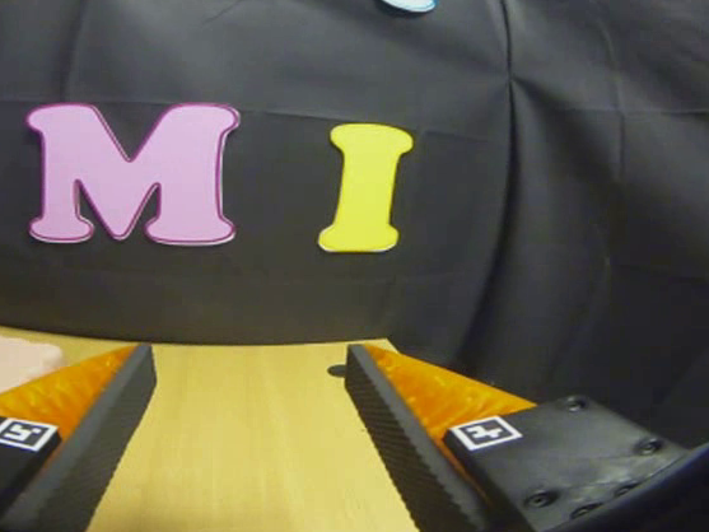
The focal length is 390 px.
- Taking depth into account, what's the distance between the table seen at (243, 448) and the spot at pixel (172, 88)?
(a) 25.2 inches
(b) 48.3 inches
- (a) 25.2 inches
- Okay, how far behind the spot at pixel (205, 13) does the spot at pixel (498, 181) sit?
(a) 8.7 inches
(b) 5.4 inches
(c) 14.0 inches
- (c) 14.0 inches
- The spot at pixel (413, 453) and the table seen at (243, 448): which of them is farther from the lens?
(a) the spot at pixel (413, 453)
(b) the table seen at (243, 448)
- (b) the table seen at (243, 448)
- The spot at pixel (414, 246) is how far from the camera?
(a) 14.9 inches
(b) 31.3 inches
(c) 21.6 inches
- (b) 31.3 inches
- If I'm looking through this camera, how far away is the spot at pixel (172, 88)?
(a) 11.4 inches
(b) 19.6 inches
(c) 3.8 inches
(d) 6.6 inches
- (b) 19.6 inches
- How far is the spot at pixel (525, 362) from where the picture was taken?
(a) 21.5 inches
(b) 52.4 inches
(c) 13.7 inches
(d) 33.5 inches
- (d) 33.5 inches
